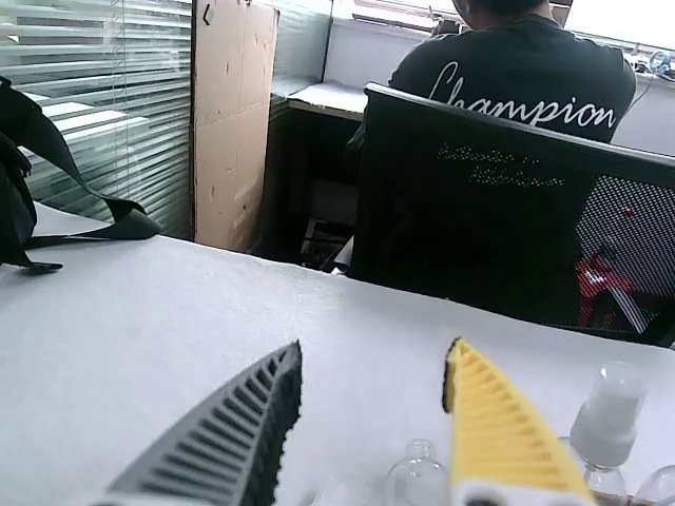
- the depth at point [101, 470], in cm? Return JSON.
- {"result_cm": 25}
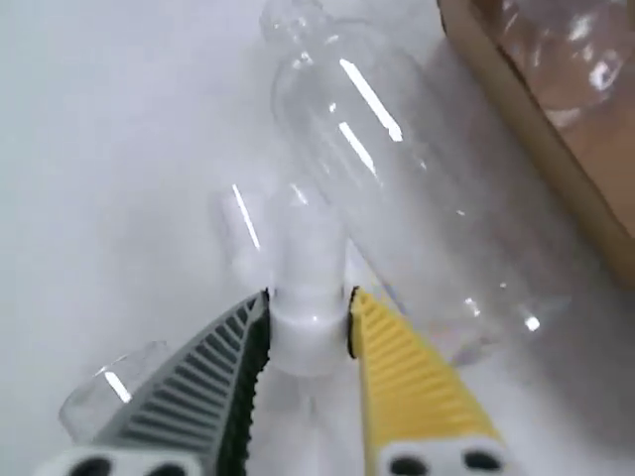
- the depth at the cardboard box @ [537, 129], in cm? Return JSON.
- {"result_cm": 12}
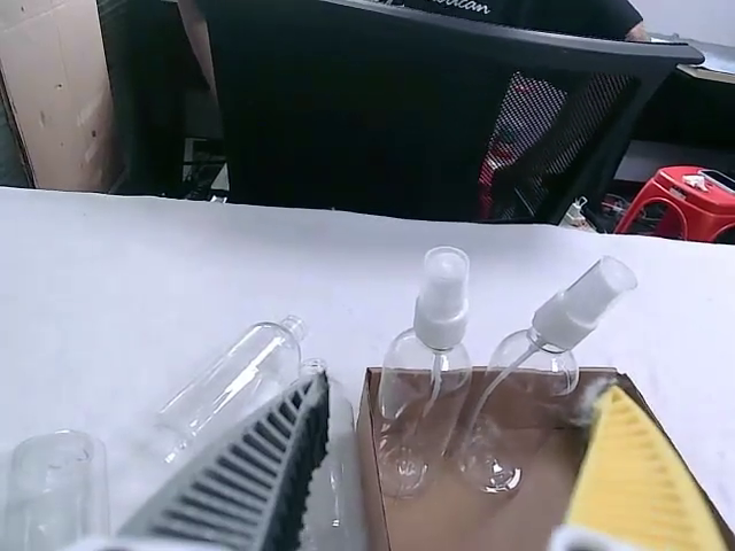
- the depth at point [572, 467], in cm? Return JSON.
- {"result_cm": 29}
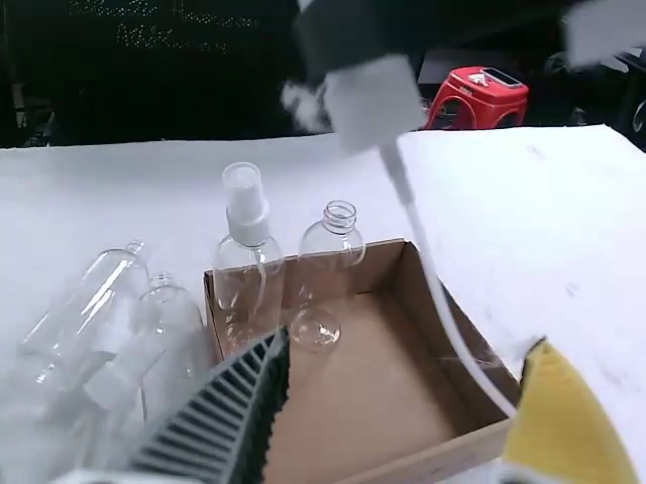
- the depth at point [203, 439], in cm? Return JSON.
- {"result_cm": 8}
